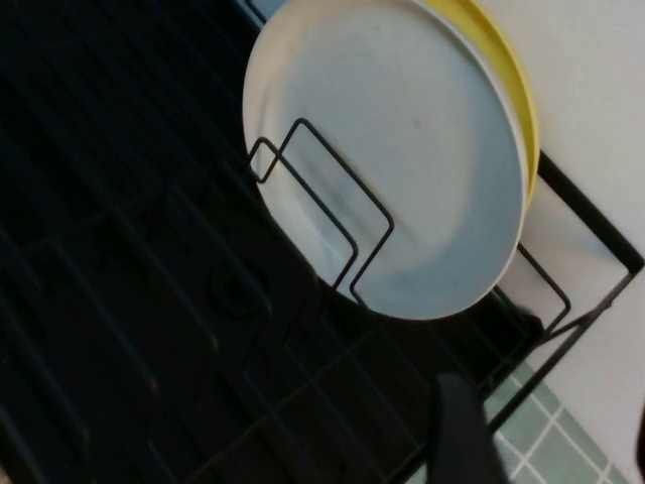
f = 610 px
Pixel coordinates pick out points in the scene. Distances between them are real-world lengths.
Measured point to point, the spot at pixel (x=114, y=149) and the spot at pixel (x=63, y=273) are 4.0 in apart.
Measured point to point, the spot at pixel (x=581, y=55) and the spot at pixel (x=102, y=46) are 13.5 in apart.
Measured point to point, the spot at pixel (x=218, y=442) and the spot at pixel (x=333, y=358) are 3.8 in apart.
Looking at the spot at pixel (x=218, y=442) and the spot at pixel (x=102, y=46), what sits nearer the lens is the spot at pixel (x=218, y=442).
